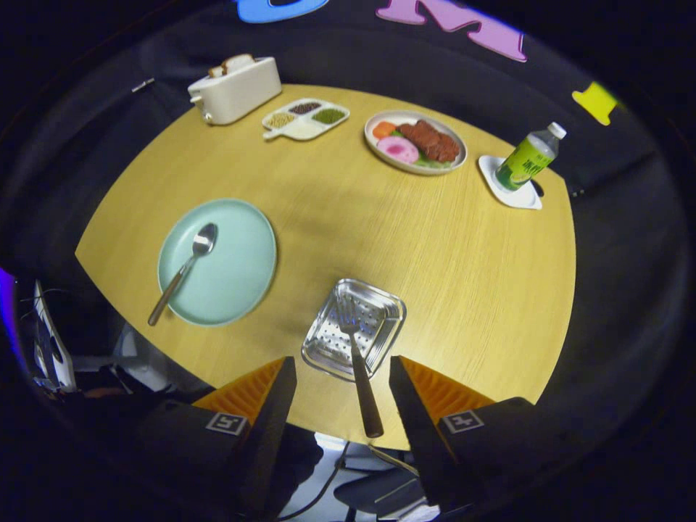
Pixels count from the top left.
1. What's the camera depth reading for the point at <433, 168>? In centimetres, please.
34.6 centimeters.
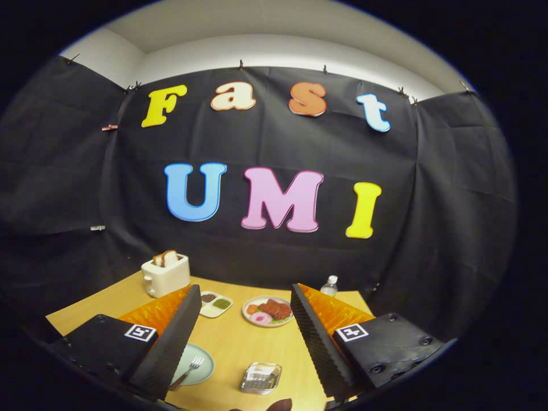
2. What's the camera depth reading for the food plate at <268, 311>? In centimetres, please.
57.3 centimeters.
